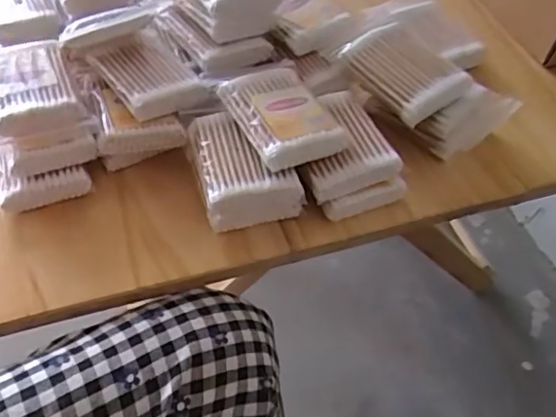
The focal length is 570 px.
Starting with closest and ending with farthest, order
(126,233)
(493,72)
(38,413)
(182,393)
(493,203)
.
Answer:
(38,413), (182,393), (126,233), (493,203), (493,72)

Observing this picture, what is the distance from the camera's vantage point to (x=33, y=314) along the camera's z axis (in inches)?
12.10

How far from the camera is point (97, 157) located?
0.359 meters

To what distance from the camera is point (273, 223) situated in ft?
1.181

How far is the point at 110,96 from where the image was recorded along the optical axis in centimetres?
37.5

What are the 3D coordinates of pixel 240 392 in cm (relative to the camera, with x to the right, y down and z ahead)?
(-2.1, 10.2, 31.3)

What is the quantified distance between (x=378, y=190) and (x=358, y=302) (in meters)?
0.596

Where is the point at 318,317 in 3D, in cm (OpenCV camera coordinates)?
(6.5, 17.6, 92.9)

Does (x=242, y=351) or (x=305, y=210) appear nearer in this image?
(x=242, y=351)

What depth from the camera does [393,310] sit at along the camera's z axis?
0.923 metres

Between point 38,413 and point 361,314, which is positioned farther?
point 361,314

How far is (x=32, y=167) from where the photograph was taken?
34.4 centimetres

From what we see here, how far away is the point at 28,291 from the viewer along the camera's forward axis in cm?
31.5

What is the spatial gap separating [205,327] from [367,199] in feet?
0.417

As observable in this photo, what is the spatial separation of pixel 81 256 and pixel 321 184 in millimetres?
151

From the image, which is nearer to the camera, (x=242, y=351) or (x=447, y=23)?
(x=242, y=351)

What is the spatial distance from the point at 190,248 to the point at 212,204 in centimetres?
3.3

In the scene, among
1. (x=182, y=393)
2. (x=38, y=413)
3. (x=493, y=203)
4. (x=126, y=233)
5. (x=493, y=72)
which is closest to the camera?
(x=38, y=413)

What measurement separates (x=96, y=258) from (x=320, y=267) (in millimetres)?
631

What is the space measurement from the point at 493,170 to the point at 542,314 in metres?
0.639

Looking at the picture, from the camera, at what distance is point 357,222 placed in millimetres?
364

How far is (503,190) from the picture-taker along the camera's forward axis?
1.278 ft

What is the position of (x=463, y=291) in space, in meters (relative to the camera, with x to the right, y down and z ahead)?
(0.289, 0.132, 0.925)
